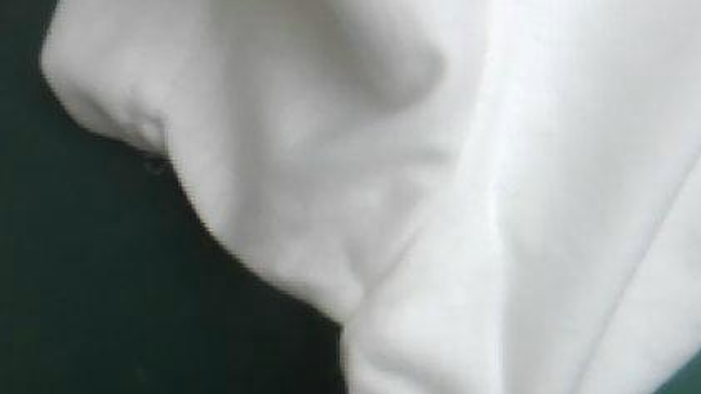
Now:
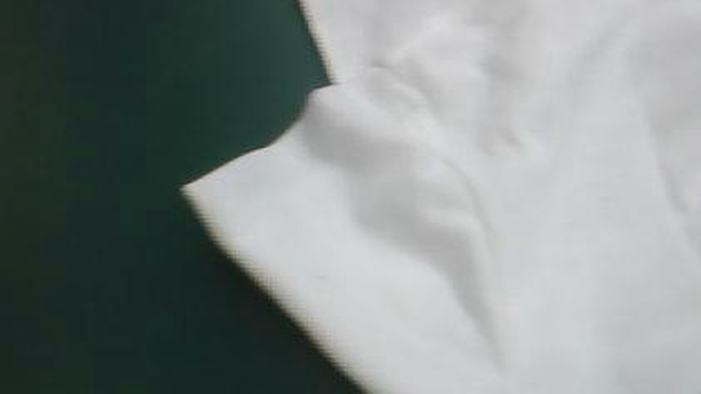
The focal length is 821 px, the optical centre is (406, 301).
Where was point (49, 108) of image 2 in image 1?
out of view
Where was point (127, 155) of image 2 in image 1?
out of view
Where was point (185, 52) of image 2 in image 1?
out of view
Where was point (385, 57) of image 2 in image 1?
out of view
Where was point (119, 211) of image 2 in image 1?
out of view
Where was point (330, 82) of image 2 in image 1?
out of view
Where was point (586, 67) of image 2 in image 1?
out of view
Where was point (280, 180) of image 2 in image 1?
out of view
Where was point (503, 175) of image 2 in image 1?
out of view
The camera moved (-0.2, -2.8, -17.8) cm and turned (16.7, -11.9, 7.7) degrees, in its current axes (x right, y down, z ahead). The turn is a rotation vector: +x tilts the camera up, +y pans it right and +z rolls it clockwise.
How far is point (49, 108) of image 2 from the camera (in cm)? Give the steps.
Same point in image 1: out of view, so can't triangulate
Depth ≈ 35.4 cm
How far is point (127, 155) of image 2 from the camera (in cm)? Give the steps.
Same point in image 1: out of view, so can't triangulate
Depth ≈ 35.1 cm
